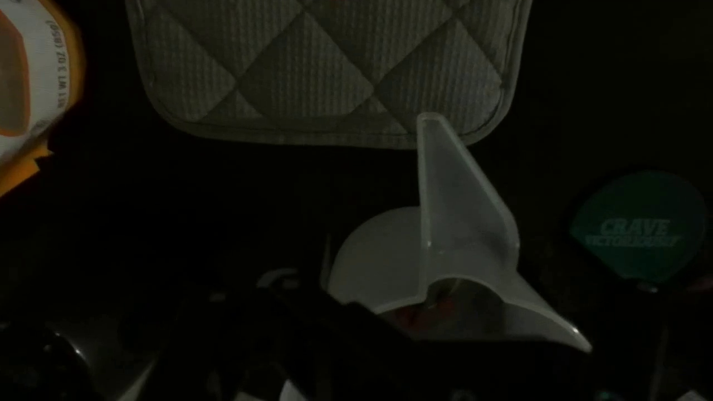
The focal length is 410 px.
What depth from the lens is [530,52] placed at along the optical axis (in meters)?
0.226

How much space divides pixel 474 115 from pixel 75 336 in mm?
222

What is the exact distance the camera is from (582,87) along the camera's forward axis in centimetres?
23.3

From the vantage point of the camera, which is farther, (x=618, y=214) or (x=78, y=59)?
(x=618, y=214)

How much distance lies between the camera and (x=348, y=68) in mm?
218

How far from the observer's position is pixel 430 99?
22.2cm

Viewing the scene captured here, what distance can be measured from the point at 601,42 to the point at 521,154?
2.84 inches

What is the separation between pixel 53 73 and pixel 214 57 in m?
0.082

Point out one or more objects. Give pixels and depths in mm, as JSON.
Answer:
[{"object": "green lid", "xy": [641, 225], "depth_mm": 264}]

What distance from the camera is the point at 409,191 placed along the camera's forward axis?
0.846 ft

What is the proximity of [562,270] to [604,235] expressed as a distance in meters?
0.148

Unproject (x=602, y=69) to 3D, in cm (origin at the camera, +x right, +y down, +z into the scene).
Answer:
(13.6, -7.4, 22.9)

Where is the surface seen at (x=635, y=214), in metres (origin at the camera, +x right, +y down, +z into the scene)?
(0.176, 0.008, 0.261)

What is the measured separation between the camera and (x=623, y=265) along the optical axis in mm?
275

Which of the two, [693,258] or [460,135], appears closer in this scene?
[460,135]

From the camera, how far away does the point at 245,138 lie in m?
0.237

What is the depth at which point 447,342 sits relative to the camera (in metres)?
0.093
